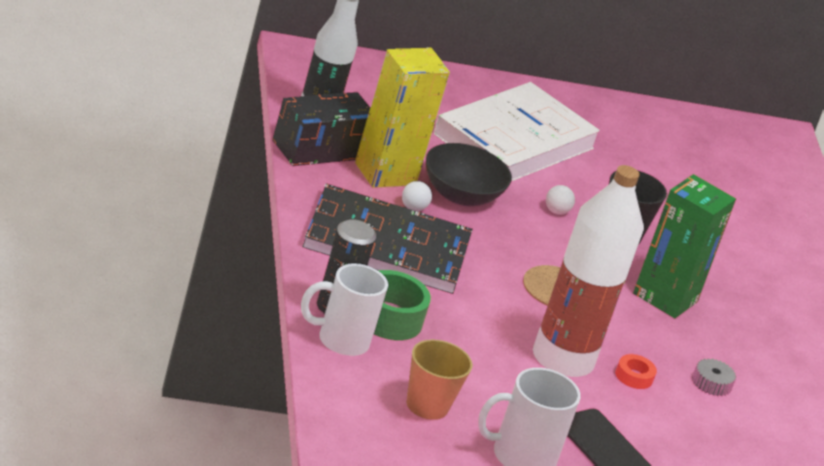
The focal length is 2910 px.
- the mug at x=533, y=418 depth: 3.70 metres
- the book at x=397, y=236 camera depth: 4.09 metres
- the cup at x=436, y=378 depth estimate: 3.74 metres
- the spot at pixel x=374, y=199 observed depth: 4.16 metres
- the cup at x=436, y=378 → the ball at x=560, y=199 length: 0.59 metres
- camera range to the ball at x=560, y=199: 4.25 metres
- range the book at x=397, y=236 to the mug at x=533, y=418: 0.49 metres
